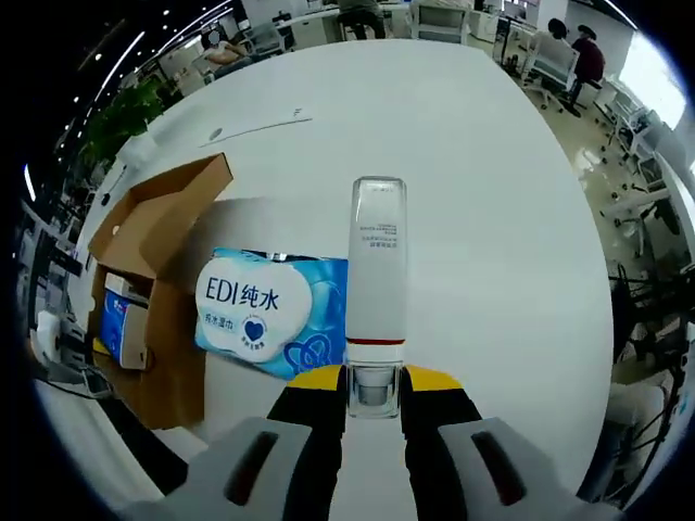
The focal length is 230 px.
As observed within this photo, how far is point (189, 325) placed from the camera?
17.9 cm

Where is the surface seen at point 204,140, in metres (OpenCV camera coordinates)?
(-0.361, -0.283, 0.368)

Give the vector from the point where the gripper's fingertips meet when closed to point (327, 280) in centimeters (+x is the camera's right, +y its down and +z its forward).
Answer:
(-3.7, -4.5, 2.9)

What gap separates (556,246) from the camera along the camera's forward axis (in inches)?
7.92

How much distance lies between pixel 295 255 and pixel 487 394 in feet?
0.76

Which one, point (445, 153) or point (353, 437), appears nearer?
point (353, 437)

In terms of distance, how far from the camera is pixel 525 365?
0.545 feet

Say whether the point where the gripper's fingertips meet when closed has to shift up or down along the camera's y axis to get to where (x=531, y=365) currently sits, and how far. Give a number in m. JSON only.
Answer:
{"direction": "down", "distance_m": 0.042}

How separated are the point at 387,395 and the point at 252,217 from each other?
0.25m

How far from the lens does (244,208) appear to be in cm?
26.5

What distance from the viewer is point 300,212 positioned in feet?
0.82

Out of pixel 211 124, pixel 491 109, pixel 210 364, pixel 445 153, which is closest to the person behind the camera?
pixel 210 364

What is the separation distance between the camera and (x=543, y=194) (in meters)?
0.23

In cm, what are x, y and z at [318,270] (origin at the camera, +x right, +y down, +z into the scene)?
(-3.2, 0.4, 15.8)

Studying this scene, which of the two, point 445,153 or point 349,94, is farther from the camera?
point 349,94

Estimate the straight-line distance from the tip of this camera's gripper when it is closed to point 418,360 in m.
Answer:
0.07

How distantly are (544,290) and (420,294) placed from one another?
14.1cm

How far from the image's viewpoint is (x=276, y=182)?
273 mm

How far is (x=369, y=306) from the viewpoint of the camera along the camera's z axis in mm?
97

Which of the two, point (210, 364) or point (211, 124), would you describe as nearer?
point (210, 364)

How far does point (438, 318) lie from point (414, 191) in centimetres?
13.9

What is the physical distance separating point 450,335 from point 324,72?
606mm

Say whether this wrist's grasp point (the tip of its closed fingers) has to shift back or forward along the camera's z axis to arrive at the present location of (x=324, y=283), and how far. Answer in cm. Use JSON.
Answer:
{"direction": "forward", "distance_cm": 2.8}

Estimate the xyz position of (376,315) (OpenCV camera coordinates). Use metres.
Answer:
(0.005, 0.021, 0.097)

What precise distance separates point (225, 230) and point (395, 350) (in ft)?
0.87

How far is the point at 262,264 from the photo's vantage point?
15.8 cm

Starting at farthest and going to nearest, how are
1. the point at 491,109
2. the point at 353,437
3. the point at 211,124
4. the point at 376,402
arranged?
the point at 211,124
the point at 491,109
the point at 353,437
the point at 376,402
